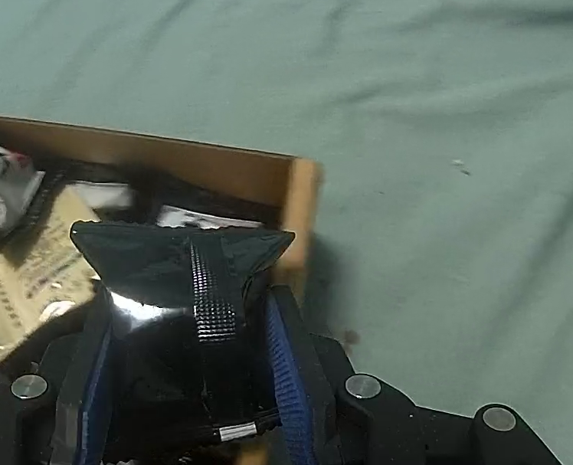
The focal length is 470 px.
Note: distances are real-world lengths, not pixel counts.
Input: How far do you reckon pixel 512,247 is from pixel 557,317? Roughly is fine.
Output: 4cm
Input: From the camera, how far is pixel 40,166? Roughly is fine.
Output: 19cm
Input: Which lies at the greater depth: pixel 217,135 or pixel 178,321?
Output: Pixel 217,135
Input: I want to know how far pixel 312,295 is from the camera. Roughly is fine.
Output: 22cm
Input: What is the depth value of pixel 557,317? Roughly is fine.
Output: 21cm
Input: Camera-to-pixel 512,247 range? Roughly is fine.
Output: 22cm
